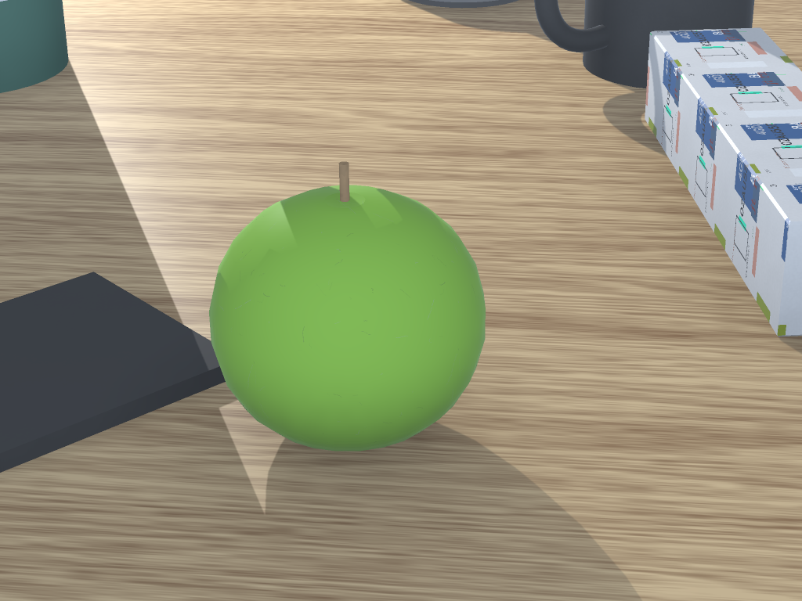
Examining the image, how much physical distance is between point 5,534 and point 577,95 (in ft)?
1.21

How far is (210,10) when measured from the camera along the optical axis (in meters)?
0.81

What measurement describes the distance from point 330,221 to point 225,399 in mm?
79

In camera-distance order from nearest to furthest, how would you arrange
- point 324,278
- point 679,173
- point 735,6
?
point 324,278 < point 679,173 < point 735,6

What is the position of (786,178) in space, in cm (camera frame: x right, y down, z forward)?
(12.1, -3.8, 50.4)

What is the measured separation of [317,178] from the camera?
61.0 centimetres

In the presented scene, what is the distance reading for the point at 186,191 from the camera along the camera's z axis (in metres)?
0.60

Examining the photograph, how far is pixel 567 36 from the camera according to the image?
68.6 centimetres

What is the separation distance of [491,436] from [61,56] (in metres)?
0.37

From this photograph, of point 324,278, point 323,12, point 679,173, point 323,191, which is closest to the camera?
point 324,278

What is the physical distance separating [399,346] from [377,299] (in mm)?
13

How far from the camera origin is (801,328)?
0.49m

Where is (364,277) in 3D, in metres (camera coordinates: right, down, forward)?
(-0.009, -0.006, 0.396)

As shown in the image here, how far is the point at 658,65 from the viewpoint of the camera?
633 mm

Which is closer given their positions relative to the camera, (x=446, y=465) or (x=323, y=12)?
(x=446, y=465)

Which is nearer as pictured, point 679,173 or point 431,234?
point 431,234

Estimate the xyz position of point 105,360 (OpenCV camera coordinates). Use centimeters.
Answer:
(-8.6, 1.7, 46.9)

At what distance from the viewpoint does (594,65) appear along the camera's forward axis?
0.71 metres

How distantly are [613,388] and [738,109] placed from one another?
0.15m

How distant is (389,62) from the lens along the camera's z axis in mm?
734

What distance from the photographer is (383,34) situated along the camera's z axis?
775mm

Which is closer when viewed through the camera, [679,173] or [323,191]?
[323,191]

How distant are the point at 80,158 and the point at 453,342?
0.892 ft
